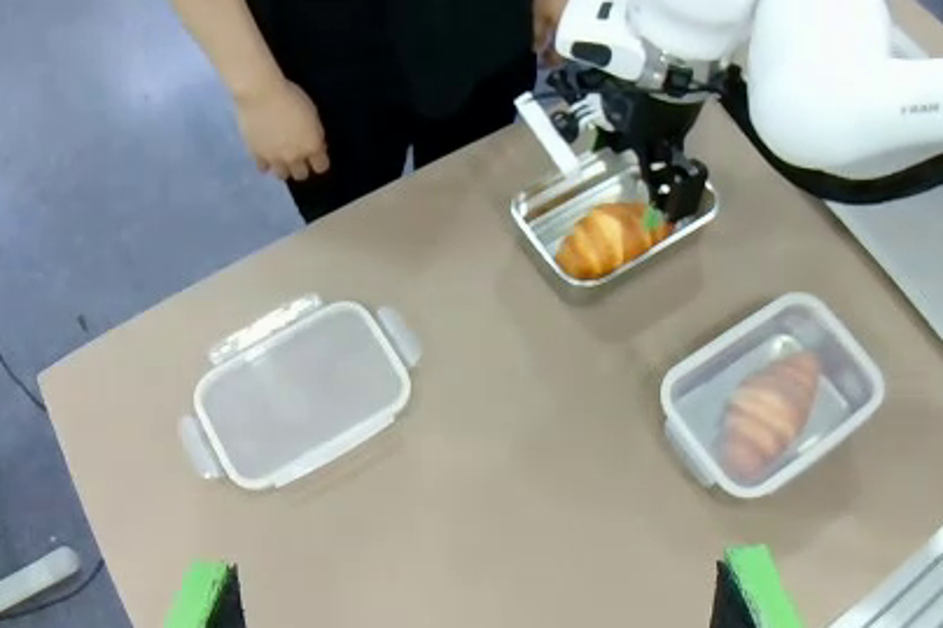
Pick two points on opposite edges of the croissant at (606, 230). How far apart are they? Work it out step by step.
True size ≈ 6.2 cm
Opposite edges: (594, 209), (627, 265)
Size in the image = √((627 - 594)² + (265 - 209)²) = 65 px
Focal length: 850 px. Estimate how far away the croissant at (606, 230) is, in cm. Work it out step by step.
Distance = focal length × true size / size in the image = 850 × 6.2 / 65 = 81.1 cm
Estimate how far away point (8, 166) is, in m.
2.03
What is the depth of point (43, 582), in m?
1.52
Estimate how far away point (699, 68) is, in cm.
57.7
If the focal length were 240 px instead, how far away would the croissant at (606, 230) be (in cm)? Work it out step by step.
Distance = focal length × true size / size in the image = 240 × 6.2 / 65 = 22.9 cm
